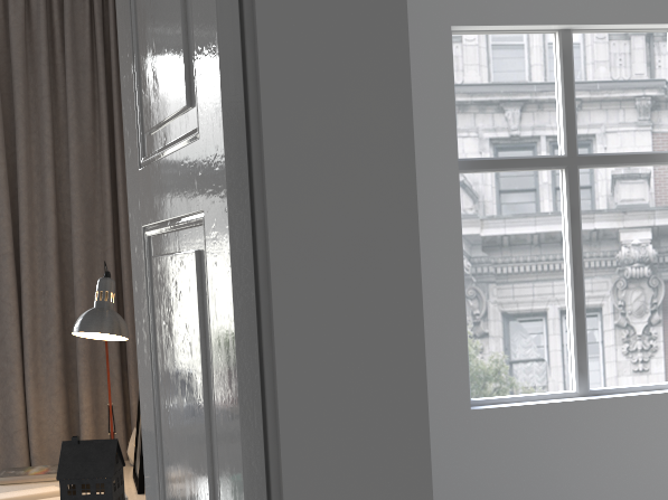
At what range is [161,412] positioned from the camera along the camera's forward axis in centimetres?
183

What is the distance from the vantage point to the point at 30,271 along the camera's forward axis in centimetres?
339

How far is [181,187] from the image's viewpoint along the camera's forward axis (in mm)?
1622

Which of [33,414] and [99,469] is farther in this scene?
[33,414]

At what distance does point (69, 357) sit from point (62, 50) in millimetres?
1084

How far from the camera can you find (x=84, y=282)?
11.1 ft

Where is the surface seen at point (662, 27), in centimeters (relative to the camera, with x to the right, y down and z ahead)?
(135, -92, 424)

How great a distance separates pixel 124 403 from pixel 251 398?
220 cm

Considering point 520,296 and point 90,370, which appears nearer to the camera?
point 90,370

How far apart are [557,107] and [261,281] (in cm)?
299

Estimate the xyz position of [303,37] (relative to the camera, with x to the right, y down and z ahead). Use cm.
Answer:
(-4, -30, 143)

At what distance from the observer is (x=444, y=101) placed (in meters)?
3.93

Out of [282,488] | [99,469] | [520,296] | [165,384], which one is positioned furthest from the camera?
[520,296]

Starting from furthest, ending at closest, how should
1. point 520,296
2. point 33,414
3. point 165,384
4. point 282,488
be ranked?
point 520,296
point 33,414
point 165,384
point 282,488

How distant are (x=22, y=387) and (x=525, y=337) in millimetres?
4939

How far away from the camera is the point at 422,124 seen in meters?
3.90

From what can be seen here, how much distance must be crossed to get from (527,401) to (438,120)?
1.19 m

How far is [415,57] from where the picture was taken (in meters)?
3.90

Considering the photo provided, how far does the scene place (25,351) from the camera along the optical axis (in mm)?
3356

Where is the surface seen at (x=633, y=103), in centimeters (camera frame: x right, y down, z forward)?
(230, -112, 787)

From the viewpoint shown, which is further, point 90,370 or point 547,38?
point 547,38

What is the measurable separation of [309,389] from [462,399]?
2579mm

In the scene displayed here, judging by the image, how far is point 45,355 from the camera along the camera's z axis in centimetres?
339
